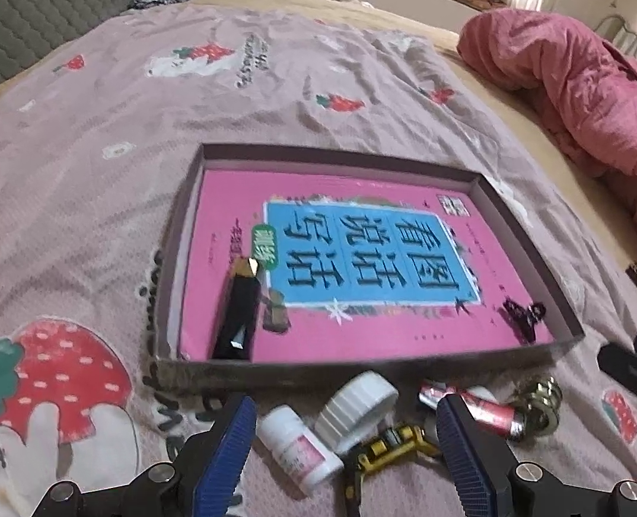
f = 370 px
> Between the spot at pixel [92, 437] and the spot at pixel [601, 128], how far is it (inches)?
34.8 inches
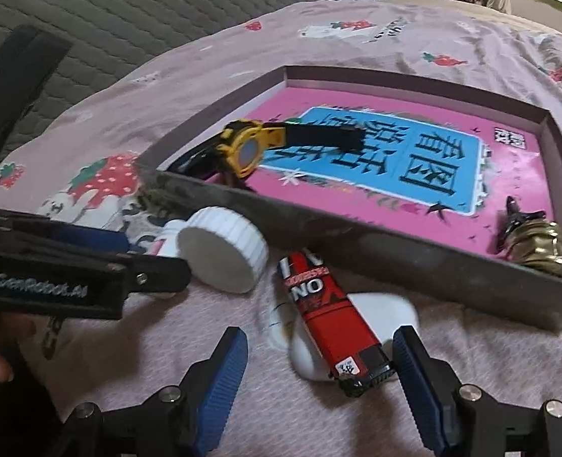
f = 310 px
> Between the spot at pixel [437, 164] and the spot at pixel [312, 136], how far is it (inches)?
3.7 inches
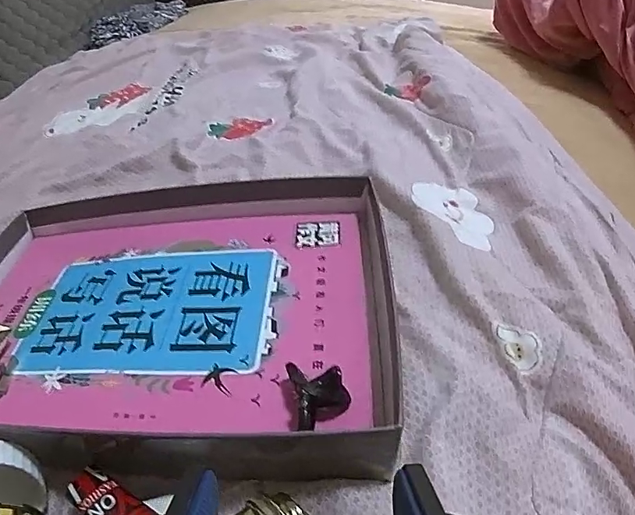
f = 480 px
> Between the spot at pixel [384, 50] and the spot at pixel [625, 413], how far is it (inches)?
28.4 inches
